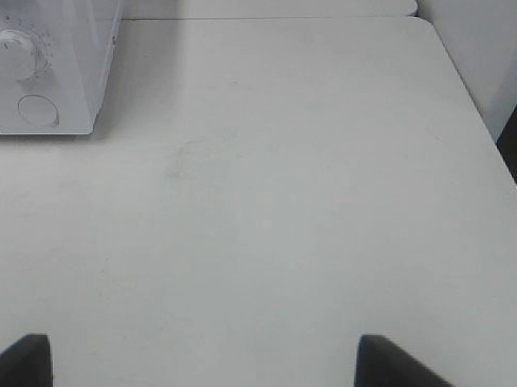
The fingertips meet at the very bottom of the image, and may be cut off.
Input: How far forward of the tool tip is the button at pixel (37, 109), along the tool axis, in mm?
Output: 403 mm
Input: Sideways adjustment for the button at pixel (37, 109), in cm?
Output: 14.7 cm to the left
